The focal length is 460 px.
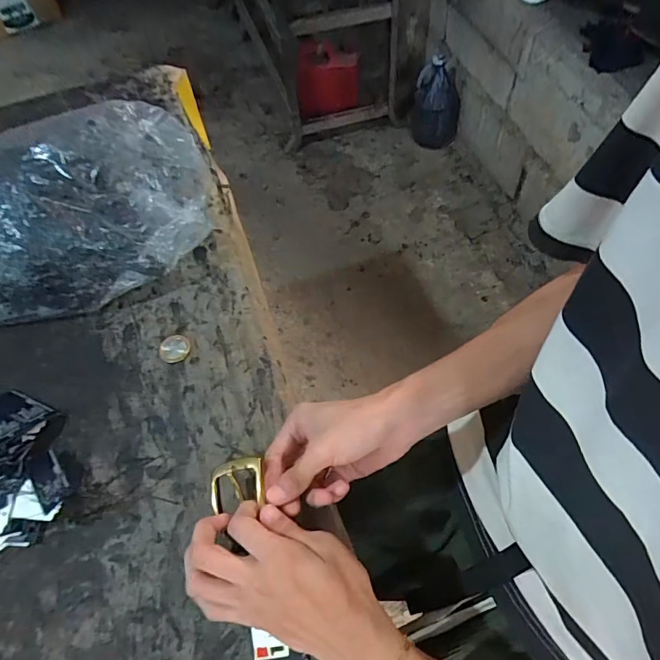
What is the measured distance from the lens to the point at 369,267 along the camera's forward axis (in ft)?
4.878

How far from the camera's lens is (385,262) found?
1.502 meters

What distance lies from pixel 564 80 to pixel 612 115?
0.653 ft

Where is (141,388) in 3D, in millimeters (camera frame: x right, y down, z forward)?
(-176, 58, 438)

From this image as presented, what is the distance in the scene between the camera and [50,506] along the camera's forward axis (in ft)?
1.170

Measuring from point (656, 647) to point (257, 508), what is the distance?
29.1cm

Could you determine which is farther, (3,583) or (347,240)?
(347,240)

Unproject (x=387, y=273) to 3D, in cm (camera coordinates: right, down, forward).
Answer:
(19.0, -16.9, 147.0)

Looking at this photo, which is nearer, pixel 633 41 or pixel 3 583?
pixel 3 583

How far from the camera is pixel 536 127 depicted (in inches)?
56.27

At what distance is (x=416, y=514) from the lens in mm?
455

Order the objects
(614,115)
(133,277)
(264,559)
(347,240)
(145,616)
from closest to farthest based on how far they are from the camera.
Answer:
1. (264,559)
2. (145,616)
3. (133,277)
4. (614,115)
5. (347,240)

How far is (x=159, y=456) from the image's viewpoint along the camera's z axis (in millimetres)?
401

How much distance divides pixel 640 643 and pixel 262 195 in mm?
1559

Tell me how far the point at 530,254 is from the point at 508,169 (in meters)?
0.305

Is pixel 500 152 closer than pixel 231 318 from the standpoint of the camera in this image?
No

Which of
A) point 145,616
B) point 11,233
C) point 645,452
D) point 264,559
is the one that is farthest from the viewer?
point 11,233

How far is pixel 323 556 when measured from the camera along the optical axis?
0.974ft

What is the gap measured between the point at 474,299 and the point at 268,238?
69.4 cm

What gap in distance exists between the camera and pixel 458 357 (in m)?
0.366

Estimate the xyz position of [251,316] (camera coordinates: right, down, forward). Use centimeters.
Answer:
(-7.8, -1.0, 47.3)

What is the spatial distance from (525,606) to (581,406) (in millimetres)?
201

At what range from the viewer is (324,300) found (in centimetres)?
141.3
